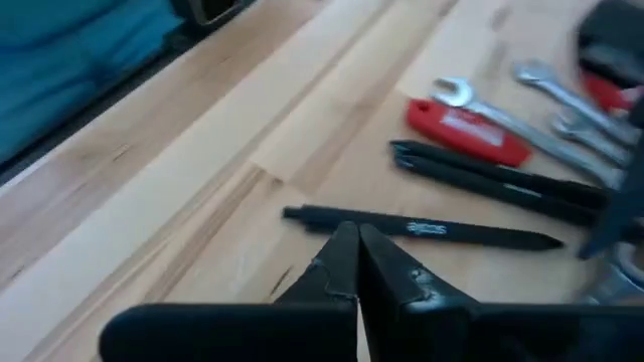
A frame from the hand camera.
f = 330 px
| the table seen at (x=202, y=181) depth from viewpoint (inches) | 7.2 |
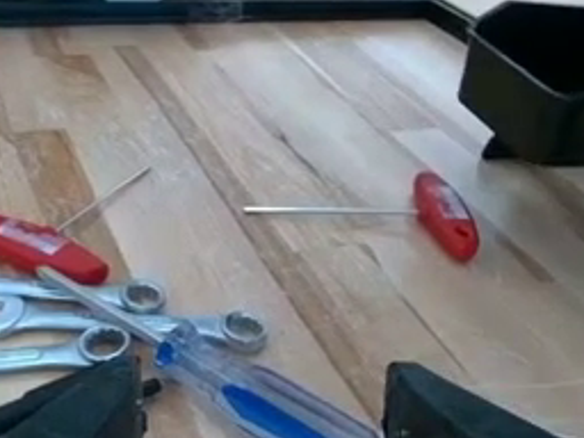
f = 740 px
| the tools seen at (x=26, y=311) depth from viewpoint (inches) | 12.0 |
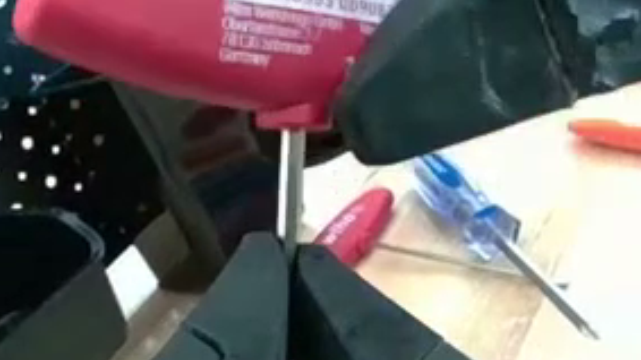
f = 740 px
| the spot at pixel (x=272, y=39) depth from viewpoint (inches) | 4.0 |
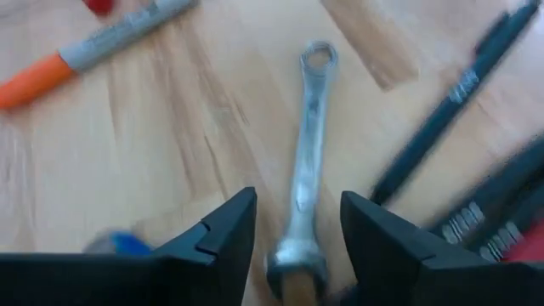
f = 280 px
| the spot at pixel (x=517, y=98) depth from viewpoint (inches) | 5.1 |
